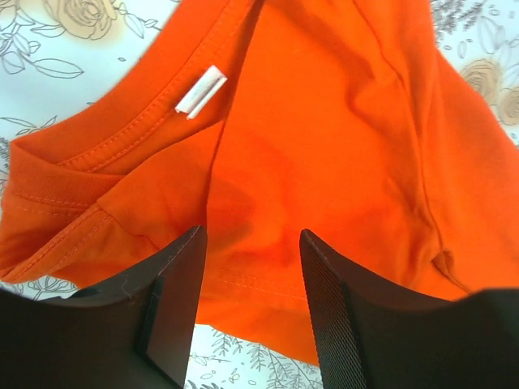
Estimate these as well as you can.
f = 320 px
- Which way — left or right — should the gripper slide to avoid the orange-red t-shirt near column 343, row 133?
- Left
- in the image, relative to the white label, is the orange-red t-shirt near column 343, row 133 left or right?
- Right
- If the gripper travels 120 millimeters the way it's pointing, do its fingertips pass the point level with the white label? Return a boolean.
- True
